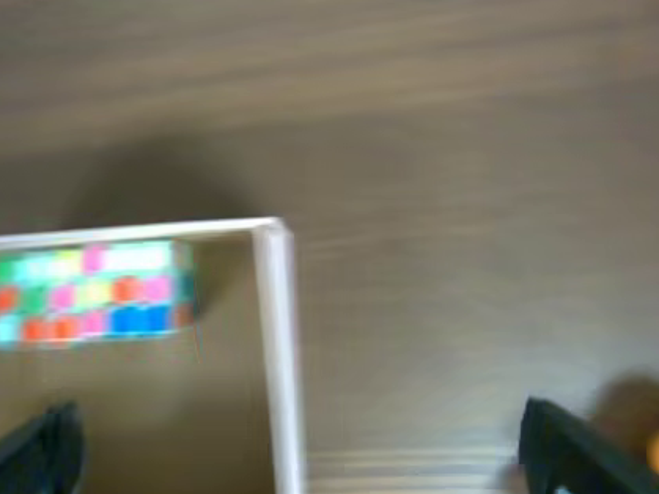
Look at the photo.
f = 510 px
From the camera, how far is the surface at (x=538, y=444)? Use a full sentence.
From the lens, the surface at (x=538, y=444) is about 9.1cm away.
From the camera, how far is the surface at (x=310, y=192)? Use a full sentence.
From the lens, the surface at (x=310, y=192) is about 36.5cm away.
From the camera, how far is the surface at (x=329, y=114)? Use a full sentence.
From the lens, the surface at (x=329, y=114) is about 36.8cm away.
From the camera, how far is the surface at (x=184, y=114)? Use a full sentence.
From the lens, the surface at (x=184, y=114) is about 36.7cm away.
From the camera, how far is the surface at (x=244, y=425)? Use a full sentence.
From the lens, the surface at (x=244, y=425) is about 35.4cm away.
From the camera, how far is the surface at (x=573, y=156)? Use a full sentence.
From the lens, the surface at (x=573, y=156) is about 36.9cm away.
